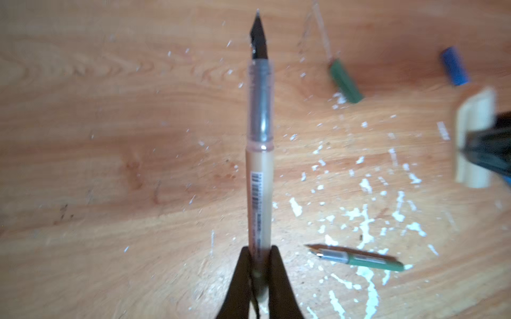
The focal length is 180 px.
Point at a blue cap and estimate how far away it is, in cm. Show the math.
Location: (451, 60)
Edges: (446, 49), (461, 84)
Span in the image = √((461 − 446)² + (84 − 49)²) = 38 px
True span ≈ 5.7 cm
Distance from the camera = focal length × true span ÷ span in the image = 180 × 5.7 ÷ 38 = 27.0 cm
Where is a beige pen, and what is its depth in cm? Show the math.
Location: (259, 130)
Edges: (257, 300), (261, 23)
Span in the image = √((261 − 257)² + (300 − 23)²) = 277 px
True span ≈ 11.0 cm
Distance from the camera = focal length × true span ÷ span in the image = 180 × 11.0 ÷ 277 = 7.1 cm
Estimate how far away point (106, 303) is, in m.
0.154
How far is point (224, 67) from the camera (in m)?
0.201
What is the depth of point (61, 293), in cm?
14.8
